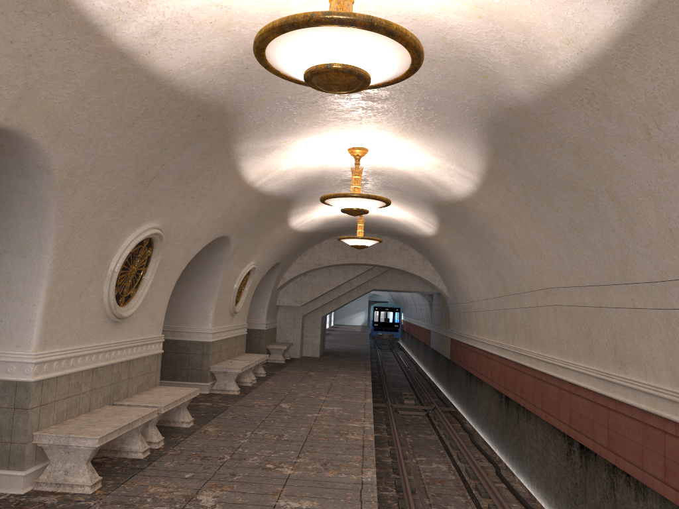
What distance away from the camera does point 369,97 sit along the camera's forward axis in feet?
20.5

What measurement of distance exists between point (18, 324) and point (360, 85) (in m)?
3.89

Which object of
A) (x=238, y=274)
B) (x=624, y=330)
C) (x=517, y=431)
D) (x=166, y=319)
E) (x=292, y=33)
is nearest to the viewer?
(x=292, y=33)

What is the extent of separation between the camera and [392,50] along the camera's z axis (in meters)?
3.27

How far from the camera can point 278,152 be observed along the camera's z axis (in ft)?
25.7

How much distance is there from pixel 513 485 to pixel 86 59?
8.98m

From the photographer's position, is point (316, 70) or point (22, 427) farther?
point (22, 427)

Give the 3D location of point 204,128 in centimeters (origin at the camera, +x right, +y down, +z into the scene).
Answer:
(-138, -129, 600)

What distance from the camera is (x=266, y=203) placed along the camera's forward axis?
10.1 meters

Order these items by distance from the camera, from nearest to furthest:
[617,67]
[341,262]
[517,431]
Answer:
[617,67], [517,431], [341,262]

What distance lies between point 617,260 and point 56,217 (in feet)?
16.9

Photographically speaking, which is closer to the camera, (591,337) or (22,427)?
(22,427)

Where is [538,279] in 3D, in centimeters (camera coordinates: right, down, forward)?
(282, 35, 831)

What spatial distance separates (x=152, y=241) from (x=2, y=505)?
129 inches

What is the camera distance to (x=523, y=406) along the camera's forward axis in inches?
394

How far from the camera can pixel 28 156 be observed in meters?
4.43

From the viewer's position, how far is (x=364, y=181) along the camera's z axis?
10457 millimetres

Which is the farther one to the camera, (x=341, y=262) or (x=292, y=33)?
(x=341, y=262)

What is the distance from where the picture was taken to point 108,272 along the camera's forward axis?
6389 millimetres

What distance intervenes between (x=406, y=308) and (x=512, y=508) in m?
29.8

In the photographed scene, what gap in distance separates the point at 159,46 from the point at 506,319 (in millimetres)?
8368

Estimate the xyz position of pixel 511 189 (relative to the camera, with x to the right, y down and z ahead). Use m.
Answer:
(2.10, -0.79, 7.17)

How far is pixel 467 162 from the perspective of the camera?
24.3 feet
